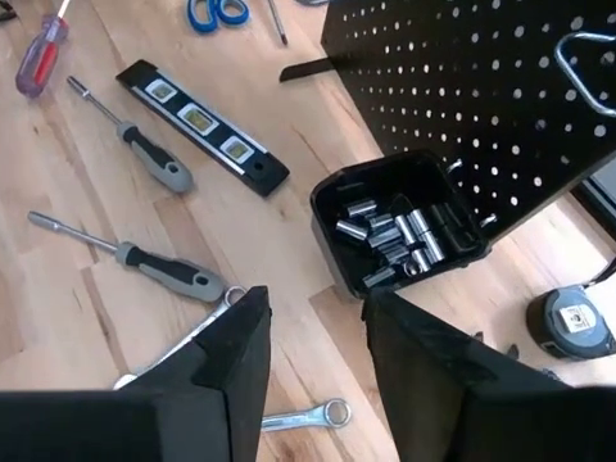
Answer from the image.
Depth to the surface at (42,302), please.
35.9 cm
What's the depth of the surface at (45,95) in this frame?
45.2 cm
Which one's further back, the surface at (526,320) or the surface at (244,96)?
the surface at (244,96)
